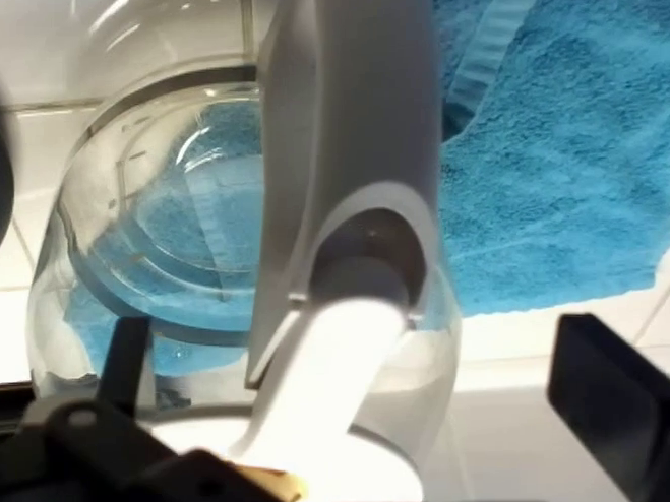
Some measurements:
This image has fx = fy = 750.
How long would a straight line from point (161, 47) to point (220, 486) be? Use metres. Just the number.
0.208
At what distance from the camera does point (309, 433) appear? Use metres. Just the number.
0.180
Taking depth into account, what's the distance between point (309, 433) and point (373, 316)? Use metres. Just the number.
0.044
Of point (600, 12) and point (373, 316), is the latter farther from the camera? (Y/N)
N
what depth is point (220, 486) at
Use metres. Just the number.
0.090
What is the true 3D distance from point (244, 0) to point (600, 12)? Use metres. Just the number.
0.122
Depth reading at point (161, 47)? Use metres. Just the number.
0.265
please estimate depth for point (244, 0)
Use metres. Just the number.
0.256
